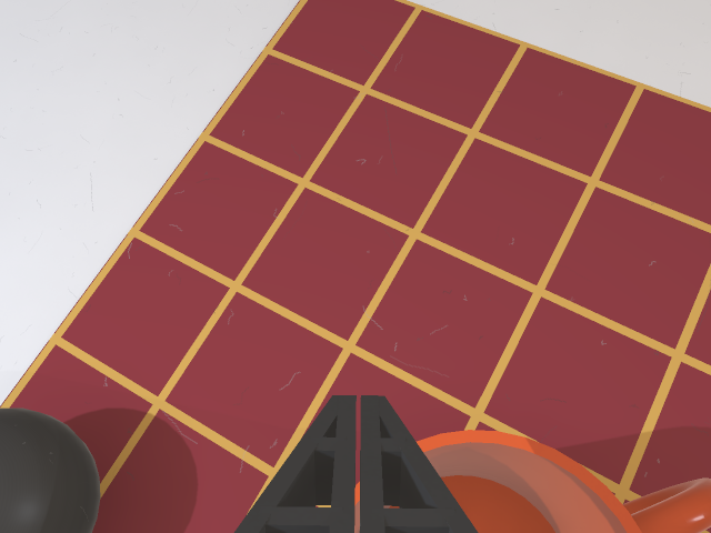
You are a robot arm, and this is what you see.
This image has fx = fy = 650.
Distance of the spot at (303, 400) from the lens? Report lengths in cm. 26.6 cm
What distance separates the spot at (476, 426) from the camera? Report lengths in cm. 25.4 cm
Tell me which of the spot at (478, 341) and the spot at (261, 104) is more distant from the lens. the spot at (261, 104)
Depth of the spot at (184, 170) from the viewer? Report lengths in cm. 31.5 cm
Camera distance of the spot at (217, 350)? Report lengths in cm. 27.8 cm
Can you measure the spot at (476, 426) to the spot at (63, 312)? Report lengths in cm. 18.7 cm
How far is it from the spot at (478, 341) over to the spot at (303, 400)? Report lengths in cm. 7.5 cm
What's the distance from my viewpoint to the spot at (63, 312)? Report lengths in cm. 29.4 cm
